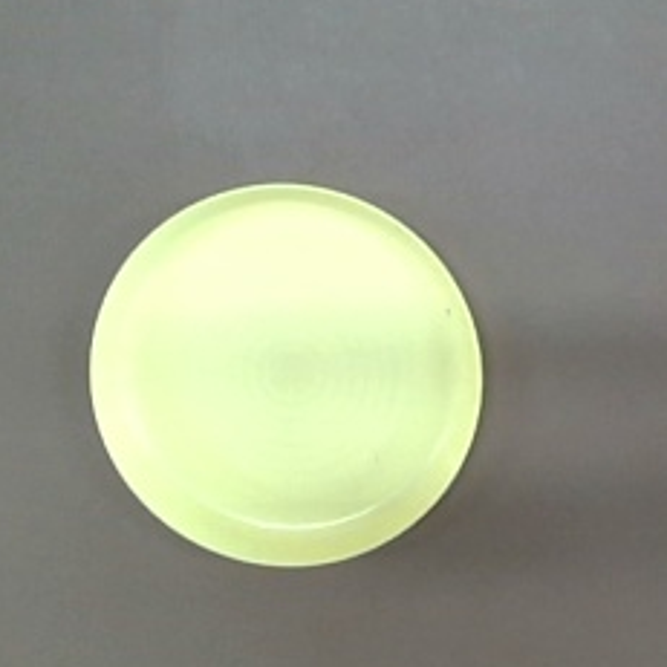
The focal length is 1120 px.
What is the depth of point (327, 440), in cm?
54.8
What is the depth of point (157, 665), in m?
0.570
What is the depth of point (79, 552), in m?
0.560
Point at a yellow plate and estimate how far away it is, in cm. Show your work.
Pixel: (284, 359)
Edge pixels: (90, 375), (480, 375)
Span in pixels = 480 - 90 = 390 px
True span ≈ 18.6 cm
Distance = focal length * true span / span in pixels = 1120 * 18.6 / 390 = 53.4 cm
